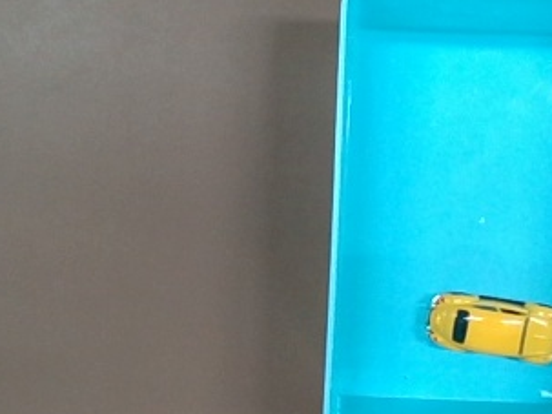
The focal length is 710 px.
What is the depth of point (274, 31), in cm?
55.0
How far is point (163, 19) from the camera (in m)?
0.551
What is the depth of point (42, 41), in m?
0.555
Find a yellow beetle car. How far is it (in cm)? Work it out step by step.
Position in the image: (496, 327)
Opposite edges: (491, 355), (500, 299)
Size in the image = √((500 - 491)² + (355 - 299)²) = 57 px
Actual size ≈ 4.4 cm
Depth = focal length · actual size / size in the image = 710 · 4.4 / 57 = 54.8 cm
